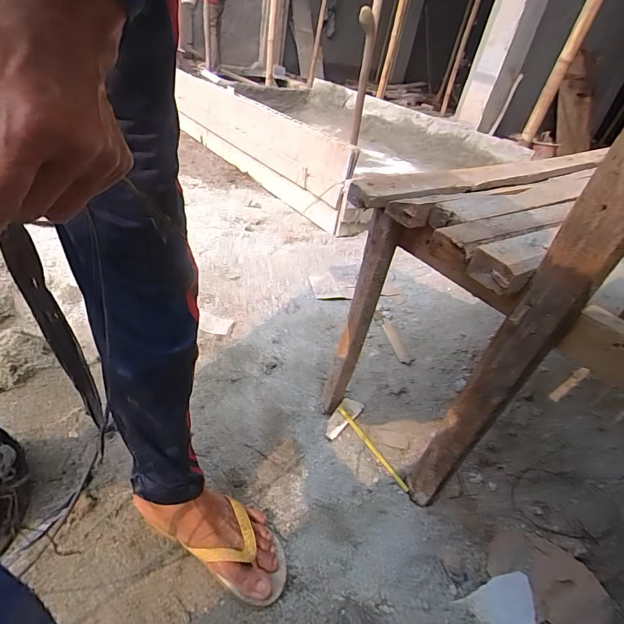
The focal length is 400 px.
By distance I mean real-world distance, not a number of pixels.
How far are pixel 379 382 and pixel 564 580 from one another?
437mm

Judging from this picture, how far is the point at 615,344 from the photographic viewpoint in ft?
1.350

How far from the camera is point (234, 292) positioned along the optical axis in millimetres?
1086

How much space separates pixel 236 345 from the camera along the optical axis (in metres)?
0.939

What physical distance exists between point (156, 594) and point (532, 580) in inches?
21.45

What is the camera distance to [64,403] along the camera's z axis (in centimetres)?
70.6

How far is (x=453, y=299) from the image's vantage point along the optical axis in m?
1.268

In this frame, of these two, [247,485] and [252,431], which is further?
[252,431]

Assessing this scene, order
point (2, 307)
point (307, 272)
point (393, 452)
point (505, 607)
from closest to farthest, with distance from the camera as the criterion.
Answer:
point (505, 607) → point (393, 452) → point (2, 307) → point (307, 272)

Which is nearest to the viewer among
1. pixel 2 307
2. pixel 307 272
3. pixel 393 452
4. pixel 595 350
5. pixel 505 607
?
pixel 595 350

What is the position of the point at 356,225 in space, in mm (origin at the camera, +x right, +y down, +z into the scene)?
(169, -332, 1511)

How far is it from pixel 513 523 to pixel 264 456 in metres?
0.444

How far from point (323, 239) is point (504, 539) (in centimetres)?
107.9

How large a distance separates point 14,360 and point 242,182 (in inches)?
52.12

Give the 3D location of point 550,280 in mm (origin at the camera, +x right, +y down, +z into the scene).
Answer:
(270, -36, 447)

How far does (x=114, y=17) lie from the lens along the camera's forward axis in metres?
0.245

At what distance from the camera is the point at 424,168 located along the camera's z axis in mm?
2665

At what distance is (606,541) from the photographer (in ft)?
2.225

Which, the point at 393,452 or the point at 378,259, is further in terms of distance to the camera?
the point at 393,452

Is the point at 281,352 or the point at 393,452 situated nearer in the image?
the point at 393,452

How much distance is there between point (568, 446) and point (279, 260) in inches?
34.17

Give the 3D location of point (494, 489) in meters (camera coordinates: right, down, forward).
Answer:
(0.329, 0.320, 0.714)

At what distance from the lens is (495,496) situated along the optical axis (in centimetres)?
70.2
